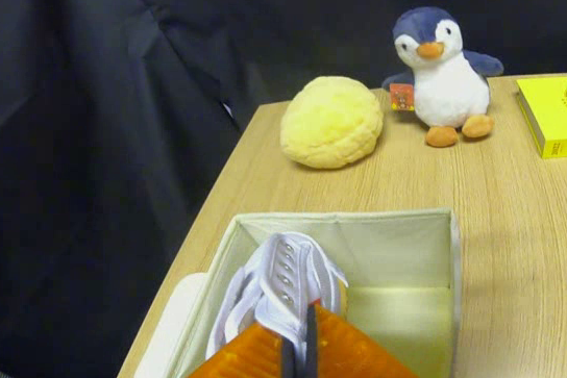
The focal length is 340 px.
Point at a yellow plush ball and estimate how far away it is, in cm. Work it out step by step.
Pixel: (330, 122)
Opposite edges: (280, 122), (384, 122)
Apparent size = 384 − 280 = 104 px
Actual size ≈ 15.1 cm
Depth = focal length × actual size ÷ apparent size = 340 × 15.1 ÷ 104 = 49.4 cm
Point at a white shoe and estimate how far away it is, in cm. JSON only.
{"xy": [281, 279], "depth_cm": 14.8}
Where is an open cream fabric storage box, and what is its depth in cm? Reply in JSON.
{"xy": [412, 248], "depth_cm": 26.5}
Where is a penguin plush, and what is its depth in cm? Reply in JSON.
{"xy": [445, 78], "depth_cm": 43.9}
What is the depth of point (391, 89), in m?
0.51
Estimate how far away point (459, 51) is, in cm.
42.0
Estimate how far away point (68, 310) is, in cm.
69.2
